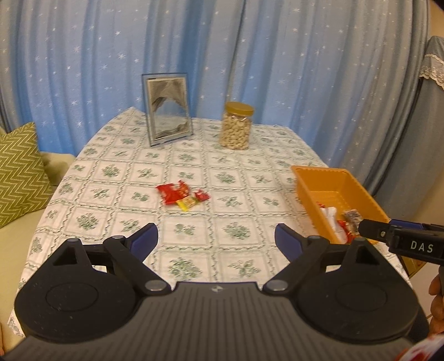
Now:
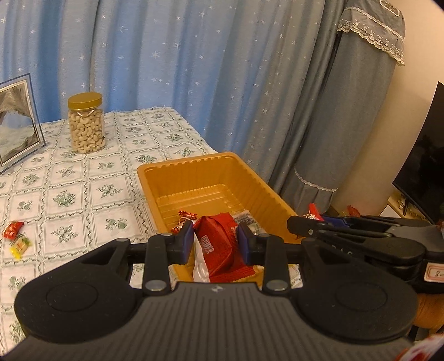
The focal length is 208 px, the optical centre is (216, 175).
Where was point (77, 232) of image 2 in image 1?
[241, 202]
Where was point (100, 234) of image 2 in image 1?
[260, 206]
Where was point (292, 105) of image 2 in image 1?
[379, 141]
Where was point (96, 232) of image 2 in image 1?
[257, 204]
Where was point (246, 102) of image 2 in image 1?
[343, 133]
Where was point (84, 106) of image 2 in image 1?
[240, 113]
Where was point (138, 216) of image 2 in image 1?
[285, 200]
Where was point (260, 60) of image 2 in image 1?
[359, 98]
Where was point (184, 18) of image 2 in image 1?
[306, 55]
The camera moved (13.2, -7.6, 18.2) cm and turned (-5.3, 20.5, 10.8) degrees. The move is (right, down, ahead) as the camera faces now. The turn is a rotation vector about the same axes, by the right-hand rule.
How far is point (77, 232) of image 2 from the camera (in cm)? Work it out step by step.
Same point in image 1: (241, 202)
Lens distortion: too large to triangulate
Depth: about 28.6 cm
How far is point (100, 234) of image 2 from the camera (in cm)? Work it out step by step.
Same point in image 1: (260, 206)
Lens distortion: too large to triangulate
Depth: about 29.7 cm
